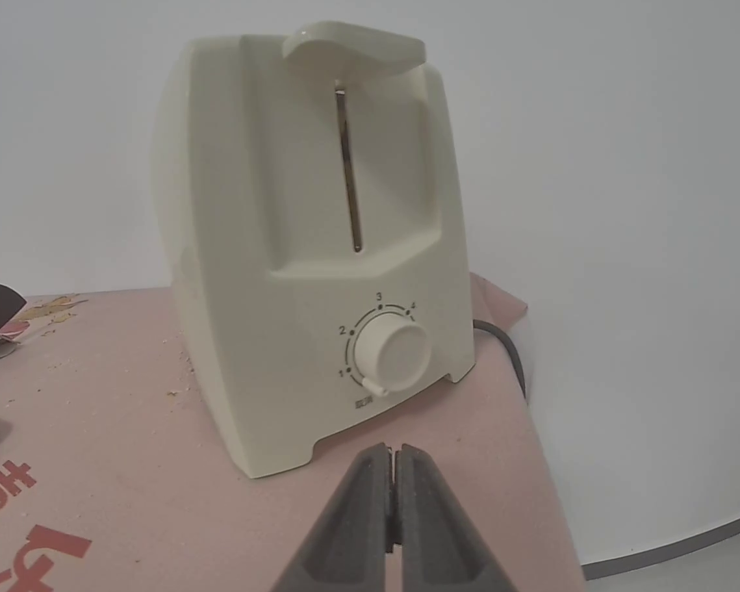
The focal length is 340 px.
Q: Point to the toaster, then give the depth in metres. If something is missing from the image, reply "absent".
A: (319, 262), 0.117 metres
